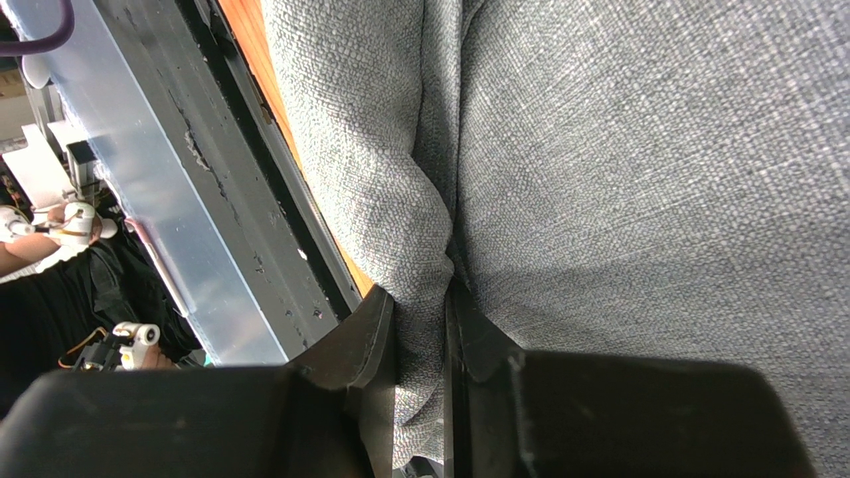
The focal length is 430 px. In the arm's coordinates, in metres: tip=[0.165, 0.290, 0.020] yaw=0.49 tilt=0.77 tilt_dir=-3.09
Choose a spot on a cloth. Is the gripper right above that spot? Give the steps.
Cloth: pixel (592, 143)
Where the gripper would land: (439, 271)
Gap right in the picture ≈ 0.046 m
Gap up in the picture ≈ 0.061 m
Picture right, in the arm's axes = (cos(yaw), sin(yaw)) = (cos(0.49), sin(0.49)) = (0.882, 0.471)
Picture up, in the arm's axes = (-sin(yaw), cos(yaw)) = (-0.471, 0.882)
Move = gap right × picture right + gap up × picture up = 0.046 × (0.882, 0.471) + 0.061 × (-0.471, 0.882) = (0.012, 0.075) m
Target = tip + move = (0.165, 0.290) + (0.012, 0.075) = (0.177, 0.365) m
Length of the move = √(0.012² + 0.075²) = 0.076 m
Lined up (within 0.02 m)? 0.076 ≥ 0.02, so no
